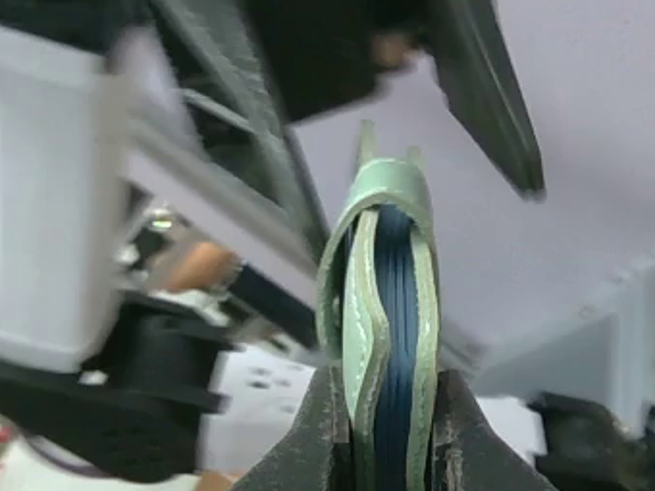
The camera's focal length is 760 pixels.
If you measured from the camera, would the surface at x=544, y=424 or the surface at x=392, y=328 be closer? -> the surface at x=392, y=328
depth of the surface at x=334, y=249
Report lengths in centimeters. -> around 14.4 centimeters
Estimate the distance from the camera to the surface at x=311, y=72. Report lengths in centimeters. -> around 22.8 centimeters
From where this photo was taken, how far away is the surface at x=178, y=438, in centimeters? -> around 41.4 centimeters
which of the surface at x=374, y=180 and the surface at x=257, y=239 does the camera see from farther away -> the surface at x=257, y=239
